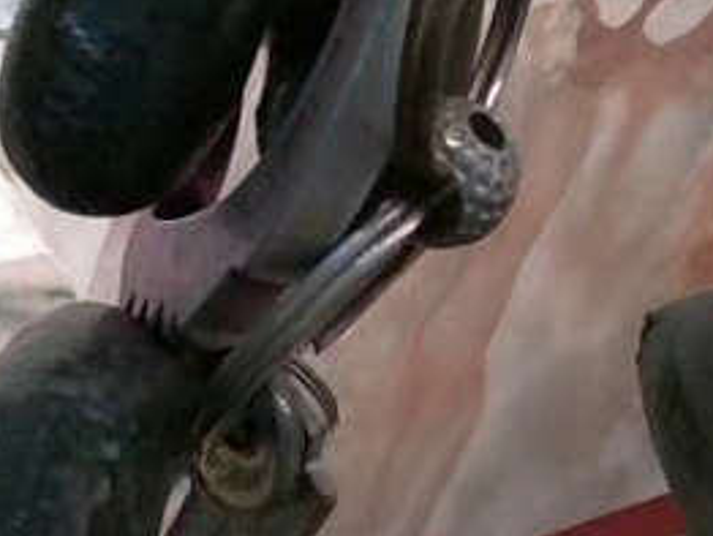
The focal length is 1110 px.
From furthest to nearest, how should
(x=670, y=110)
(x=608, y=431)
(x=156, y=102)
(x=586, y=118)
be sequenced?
(x=586, y=118)
(x=670, y=110)
(x=608, y=431)
(x=156, y=102)

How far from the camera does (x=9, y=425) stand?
6.9 centimetres

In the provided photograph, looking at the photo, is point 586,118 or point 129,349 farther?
point 586,118

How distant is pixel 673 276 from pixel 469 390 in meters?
0.07

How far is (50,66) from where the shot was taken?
7.9cm

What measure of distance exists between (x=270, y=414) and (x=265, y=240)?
1.9 centimetres

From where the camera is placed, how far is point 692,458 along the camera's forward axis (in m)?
0.09

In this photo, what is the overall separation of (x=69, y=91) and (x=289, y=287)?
0.02 metres

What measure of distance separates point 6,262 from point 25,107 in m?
1.02

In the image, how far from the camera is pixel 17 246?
1.06 m

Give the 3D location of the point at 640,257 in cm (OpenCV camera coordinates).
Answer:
(6.9, -0.3, 26.4)

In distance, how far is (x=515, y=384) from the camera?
11.23 inches

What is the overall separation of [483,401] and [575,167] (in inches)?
2.78

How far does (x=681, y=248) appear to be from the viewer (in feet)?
0.83

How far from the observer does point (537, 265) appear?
0.30 m

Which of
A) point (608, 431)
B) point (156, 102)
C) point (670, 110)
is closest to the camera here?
point (156, 102)

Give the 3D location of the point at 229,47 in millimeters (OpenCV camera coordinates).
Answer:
(-9, -16, 81)

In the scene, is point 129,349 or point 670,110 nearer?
point 129,349

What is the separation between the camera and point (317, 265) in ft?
0.28

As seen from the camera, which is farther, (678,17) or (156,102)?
(678,17)

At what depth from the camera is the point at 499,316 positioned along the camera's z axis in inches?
12.13

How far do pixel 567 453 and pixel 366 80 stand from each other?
191mm

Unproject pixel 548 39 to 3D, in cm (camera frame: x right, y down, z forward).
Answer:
(6.3, -7.4, 35.8)
